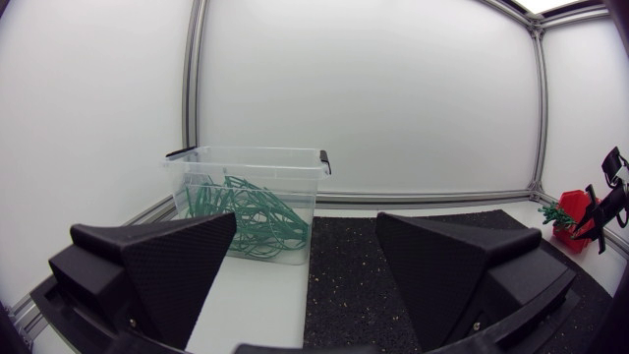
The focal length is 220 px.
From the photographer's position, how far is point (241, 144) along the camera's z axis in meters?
0.64

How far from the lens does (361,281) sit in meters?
0.29

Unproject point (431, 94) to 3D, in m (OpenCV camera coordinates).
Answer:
(0.381, -0.197, 0.574)

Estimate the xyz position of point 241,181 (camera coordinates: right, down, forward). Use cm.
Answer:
(-9.2, 3.0, 30.9)

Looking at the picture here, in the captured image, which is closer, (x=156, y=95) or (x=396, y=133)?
(x=156, y=95)

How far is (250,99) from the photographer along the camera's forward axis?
611 millimetres

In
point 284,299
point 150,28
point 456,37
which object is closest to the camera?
point 284,299

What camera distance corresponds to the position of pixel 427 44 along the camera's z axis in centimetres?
54.2

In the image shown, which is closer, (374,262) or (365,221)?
(374,262)

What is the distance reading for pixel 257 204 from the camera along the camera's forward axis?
32.1 cm

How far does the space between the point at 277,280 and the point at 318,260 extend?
0.08m

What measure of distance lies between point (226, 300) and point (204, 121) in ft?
1.74

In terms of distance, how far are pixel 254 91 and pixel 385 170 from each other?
1.463ft

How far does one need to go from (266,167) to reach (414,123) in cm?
49.1

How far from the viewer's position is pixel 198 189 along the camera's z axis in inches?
12.82

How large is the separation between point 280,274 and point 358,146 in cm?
41.7

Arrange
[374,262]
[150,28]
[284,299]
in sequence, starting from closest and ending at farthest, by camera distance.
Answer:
[284,299]
[374,262]
[150,28]

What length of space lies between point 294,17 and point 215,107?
1.173 ft

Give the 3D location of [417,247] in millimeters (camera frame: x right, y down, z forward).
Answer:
(40, 31, 68)

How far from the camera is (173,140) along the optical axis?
0.55 metres

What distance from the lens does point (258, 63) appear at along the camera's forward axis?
58.9 centimetres

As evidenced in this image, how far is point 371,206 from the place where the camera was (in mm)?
598

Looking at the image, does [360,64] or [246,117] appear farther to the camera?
[246,117]
